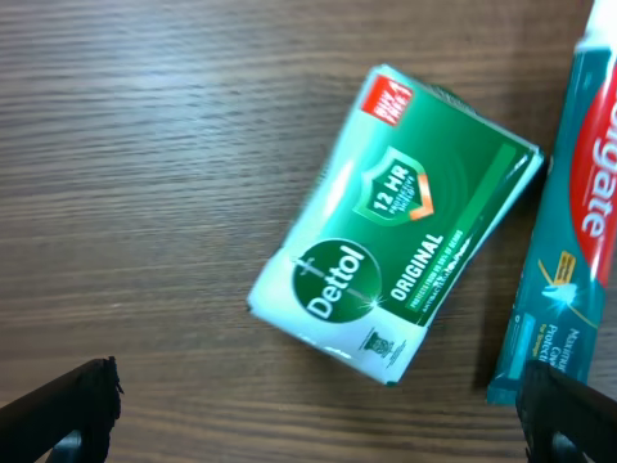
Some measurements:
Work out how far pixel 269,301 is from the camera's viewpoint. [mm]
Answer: 140 millimeters.
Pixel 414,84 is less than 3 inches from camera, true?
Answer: No.
